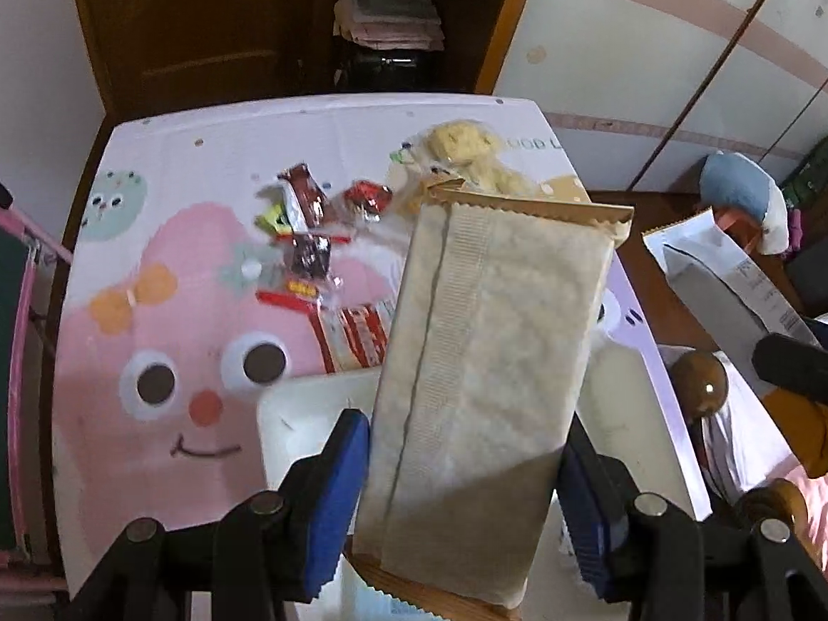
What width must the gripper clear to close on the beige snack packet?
50 millimetres
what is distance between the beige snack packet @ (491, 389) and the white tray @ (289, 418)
277 millimetres
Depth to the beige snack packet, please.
106 millimetres
